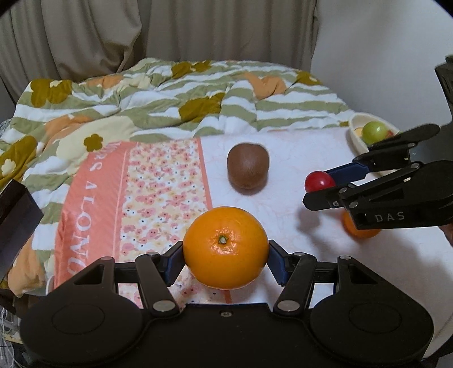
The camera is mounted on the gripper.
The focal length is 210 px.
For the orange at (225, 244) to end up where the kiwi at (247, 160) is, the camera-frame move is 25 millimetres right, 71 millimetres up and 125 millimetres forward.
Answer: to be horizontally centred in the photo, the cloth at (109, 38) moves right.
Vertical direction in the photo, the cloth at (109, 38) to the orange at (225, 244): down.
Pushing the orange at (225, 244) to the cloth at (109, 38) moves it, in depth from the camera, farther
